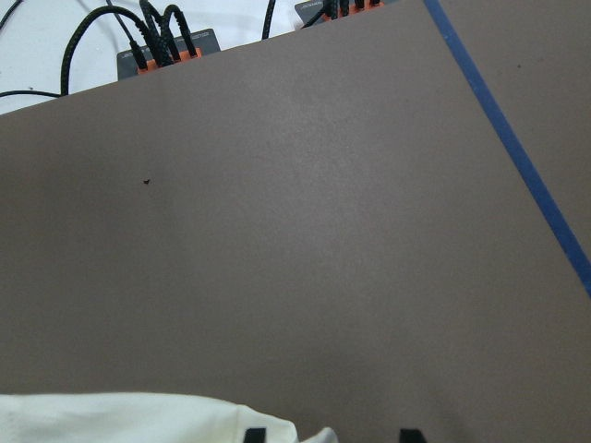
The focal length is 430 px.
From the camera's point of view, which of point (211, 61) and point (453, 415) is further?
point (211, 61)

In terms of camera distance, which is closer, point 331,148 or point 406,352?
point 406,352

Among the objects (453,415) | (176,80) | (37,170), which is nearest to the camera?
(453,415)

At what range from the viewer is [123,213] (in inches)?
9.76

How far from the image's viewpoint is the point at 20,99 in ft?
1.311

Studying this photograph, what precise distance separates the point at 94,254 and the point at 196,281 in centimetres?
6.0

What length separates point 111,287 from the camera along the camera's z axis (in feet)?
0.762

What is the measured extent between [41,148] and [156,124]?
7.2 cm

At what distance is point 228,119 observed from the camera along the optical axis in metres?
0.269

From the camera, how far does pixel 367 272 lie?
0.232m

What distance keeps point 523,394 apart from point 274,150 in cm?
18.6

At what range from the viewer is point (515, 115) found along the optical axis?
26.5 cm

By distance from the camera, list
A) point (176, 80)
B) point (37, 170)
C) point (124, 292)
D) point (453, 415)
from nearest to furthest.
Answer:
point (453, 415) → point (124, 292) → point (37, 170) → point (176, 80)

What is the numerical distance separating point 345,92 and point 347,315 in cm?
14.1

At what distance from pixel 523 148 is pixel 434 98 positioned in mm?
61

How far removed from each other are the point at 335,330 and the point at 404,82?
0.164m

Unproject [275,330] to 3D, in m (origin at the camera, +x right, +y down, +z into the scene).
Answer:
(-0.011, 0.058, 0.222)

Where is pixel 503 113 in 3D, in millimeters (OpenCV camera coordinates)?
(129, -66, 266)

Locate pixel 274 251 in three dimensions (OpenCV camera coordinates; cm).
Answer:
(-1.2, 1.7, 23.8)

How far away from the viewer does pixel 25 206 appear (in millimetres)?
250

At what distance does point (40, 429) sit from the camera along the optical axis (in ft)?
0.679

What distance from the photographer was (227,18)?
1.392ft

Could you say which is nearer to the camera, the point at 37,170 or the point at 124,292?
the point at 124,292
